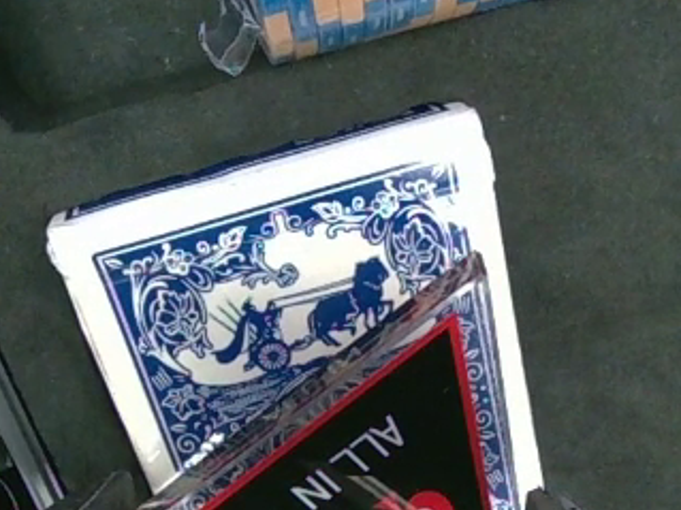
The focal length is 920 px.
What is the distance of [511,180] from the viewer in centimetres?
14.8

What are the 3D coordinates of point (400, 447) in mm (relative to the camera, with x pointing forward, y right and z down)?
(137, 9, 29)

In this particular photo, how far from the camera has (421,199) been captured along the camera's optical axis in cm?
14.0

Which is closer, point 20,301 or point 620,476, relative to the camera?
point 20,301

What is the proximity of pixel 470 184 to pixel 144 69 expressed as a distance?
5.5 cm

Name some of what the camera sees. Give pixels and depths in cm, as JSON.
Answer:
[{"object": "triangular button", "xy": [366, 474], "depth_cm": 13.8}, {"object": "blue card deck", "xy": [252, 289], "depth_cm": 14.0}]

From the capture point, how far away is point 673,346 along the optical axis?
0.164 m

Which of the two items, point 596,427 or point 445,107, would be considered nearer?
point 445,107

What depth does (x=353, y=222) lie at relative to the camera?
140 mm

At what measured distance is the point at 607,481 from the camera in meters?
0.171

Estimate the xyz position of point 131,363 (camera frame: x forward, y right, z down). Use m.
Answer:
(0.141, -0.032, 0.017)

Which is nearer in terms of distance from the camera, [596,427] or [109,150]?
[109,150]

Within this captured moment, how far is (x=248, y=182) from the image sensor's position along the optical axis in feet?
0.443

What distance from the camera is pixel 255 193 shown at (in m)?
0.135

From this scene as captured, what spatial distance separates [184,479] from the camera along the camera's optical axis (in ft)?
0.471

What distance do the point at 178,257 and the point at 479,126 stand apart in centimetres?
4.8
